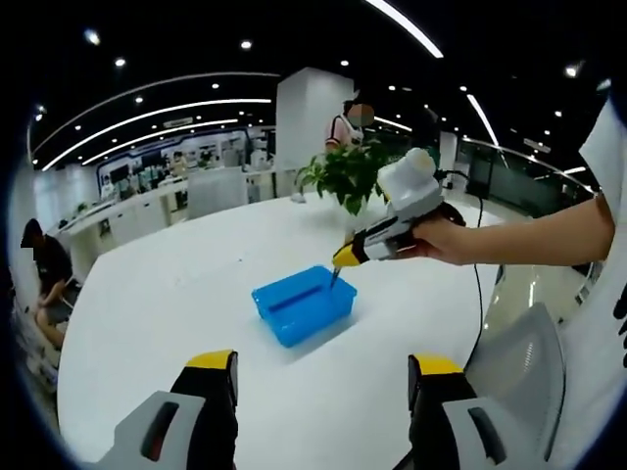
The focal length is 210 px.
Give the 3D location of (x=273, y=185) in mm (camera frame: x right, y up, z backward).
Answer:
(-885, 1167, -3375)

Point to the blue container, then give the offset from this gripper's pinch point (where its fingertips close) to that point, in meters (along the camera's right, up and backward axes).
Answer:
(312, 324), offset (-0.025, -0.062, -0.219)

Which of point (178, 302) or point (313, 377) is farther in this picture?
point (178, 302)

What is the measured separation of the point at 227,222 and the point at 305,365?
0.740 meters

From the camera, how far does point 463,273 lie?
0.526 m

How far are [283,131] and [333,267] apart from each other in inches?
131.90

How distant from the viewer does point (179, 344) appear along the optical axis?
298mm

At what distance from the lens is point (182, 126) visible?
3.496m

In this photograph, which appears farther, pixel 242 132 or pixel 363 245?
pixel 242 132

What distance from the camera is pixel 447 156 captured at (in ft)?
14.724

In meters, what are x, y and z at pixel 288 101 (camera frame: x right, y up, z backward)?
(-0.601, 2.503, -2.707)

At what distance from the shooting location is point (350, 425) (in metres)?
0.206

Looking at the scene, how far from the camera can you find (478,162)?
153.79 inches

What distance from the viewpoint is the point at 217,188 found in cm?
134.4

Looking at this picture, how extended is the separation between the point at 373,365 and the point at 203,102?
17.029ft

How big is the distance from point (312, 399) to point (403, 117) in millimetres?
5555

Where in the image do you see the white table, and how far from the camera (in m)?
(168, 295), 0.412 m

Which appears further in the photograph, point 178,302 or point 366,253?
point 178,302

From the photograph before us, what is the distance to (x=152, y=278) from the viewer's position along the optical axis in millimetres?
460
